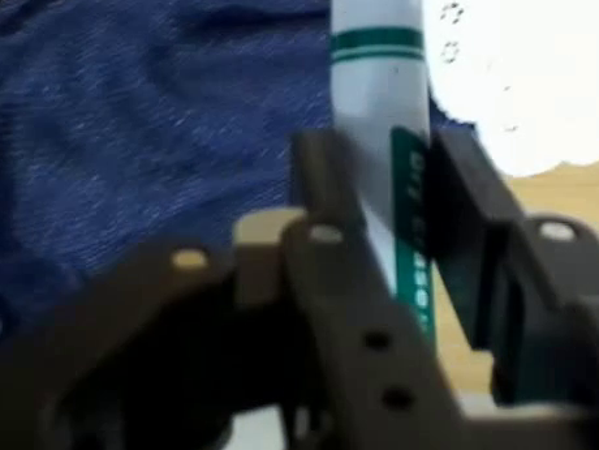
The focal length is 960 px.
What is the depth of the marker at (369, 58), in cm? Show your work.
Actual size ≈ 1.7 cm
Endpoints: (331, 60), (424, 57)
Size in pixels = √((424 − 331)² + (60 − 57)²) = 93 px
Distance = focal length × actual size ÷ size in pixels = 960 × 1.7 ÷ 93 = 17.5 cm
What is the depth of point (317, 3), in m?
0.44
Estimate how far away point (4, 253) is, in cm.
46.9
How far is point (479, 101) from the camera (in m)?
0.47
